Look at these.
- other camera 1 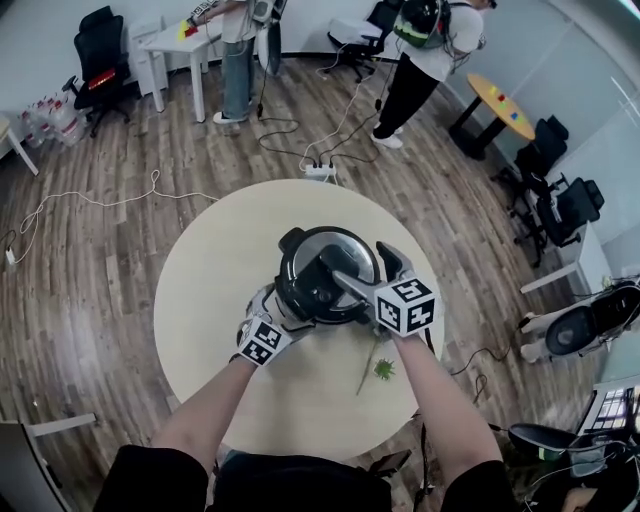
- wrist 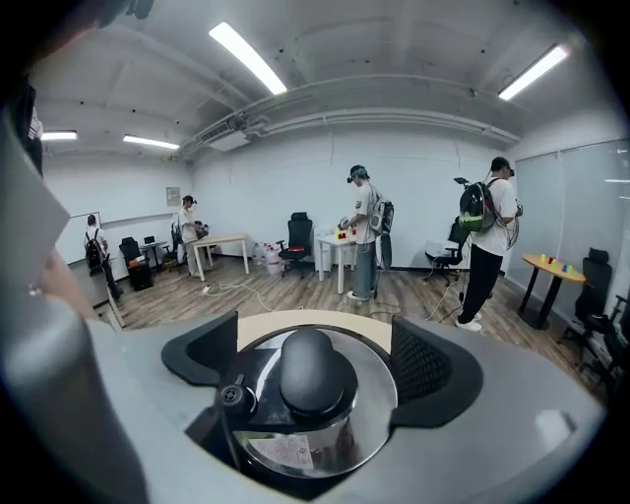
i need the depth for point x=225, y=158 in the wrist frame 3.35 m
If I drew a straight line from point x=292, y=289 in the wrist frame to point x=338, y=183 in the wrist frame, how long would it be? 2.10 m
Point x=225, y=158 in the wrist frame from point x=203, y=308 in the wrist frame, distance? 3.74 m
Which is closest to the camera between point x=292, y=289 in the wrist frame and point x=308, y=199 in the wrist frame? point x=292, y=289 in the wrist frame
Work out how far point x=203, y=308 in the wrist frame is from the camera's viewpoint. 1.69 m
